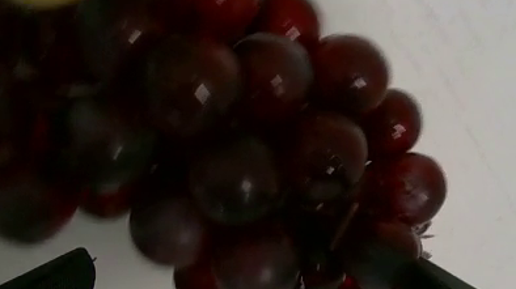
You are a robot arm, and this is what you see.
the dark red grape at x=225, y=153 how wide
In meters, please. Format: JSON -> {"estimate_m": 0.018}
distance from camera to the dark red grape at x=225, y=153 in meters? Format: JSON -> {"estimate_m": 0.105}
